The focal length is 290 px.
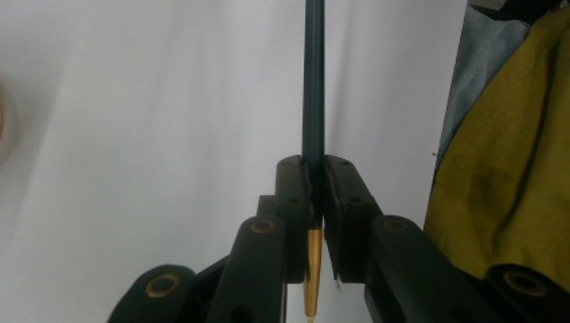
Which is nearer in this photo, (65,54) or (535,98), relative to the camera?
(65,54)

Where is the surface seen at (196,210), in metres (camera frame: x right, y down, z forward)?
(-0.055, 0.030, 0.180)

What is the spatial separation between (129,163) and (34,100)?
0.075 metres

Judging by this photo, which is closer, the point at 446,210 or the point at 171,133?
the point at 171,133

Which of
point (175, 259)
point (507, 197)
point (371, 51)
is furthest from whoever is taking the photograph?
point (507, 197)

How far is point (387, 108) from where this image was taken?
0.629 ft

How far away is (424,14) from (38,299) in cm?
30.5

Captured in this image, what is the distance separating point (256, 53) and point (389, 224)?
0.159 meters

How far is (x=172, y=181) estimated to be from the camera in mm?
182

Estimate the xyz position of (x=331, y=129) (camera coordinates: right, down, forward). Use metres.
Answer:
(0.029, -0.020, 0.189)

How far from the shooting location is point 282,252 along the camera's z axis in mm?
61

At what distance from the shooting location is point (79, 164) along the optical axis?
0.594ft

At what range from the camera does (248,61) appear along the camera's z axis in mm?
193

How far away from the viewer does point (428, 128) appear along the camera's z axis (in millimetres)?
191

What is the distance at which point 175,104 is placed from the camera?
0.188m

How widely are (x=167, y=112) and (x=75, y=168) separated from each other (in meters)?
0.066

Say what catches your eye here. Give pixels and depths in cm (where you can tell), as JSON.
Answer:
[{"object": "stick", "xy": [312, 81]}, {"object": "yellow cloth", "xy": [496, 167], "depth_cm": 23.4}]

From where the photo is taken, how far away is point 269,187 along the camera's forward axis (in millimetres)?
183
